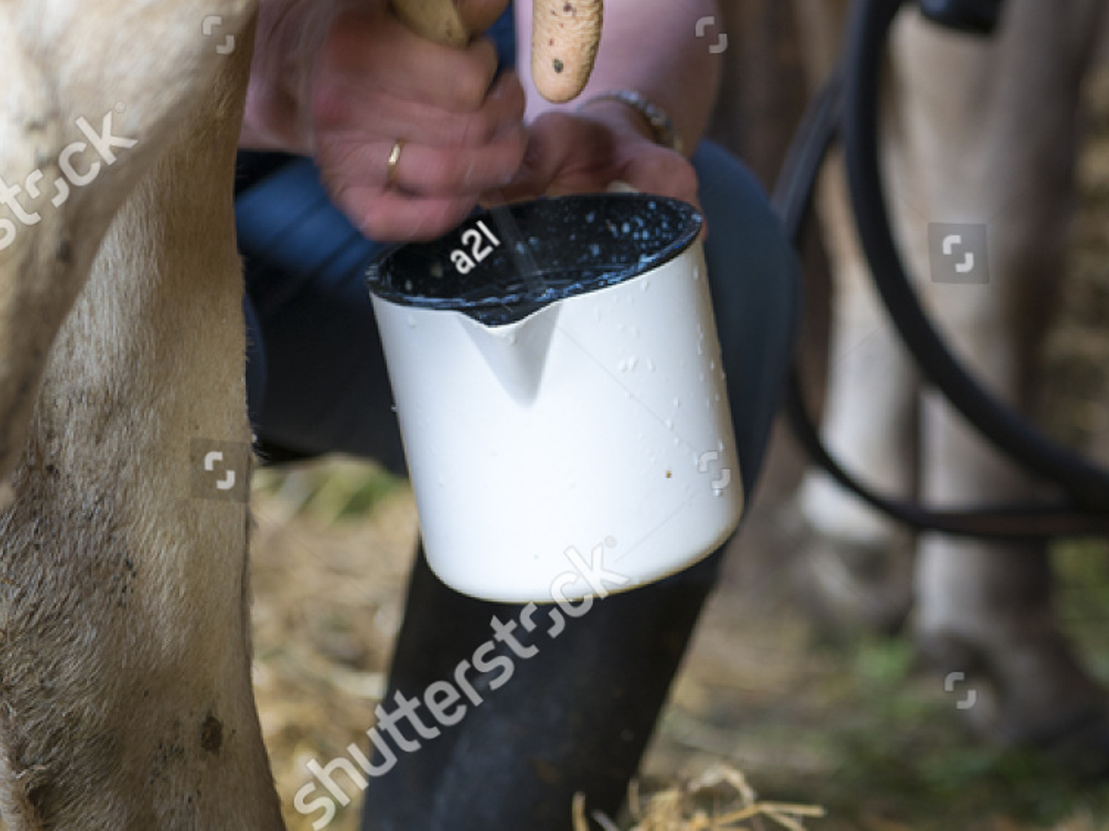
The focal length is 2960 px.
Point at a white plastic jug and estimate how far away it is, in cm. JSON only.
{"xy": [559, 396], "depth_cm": 111.7}
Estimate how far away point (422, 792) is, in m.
1.398
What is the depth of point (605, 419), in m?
1.124
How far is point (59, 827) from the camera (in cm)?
112.9
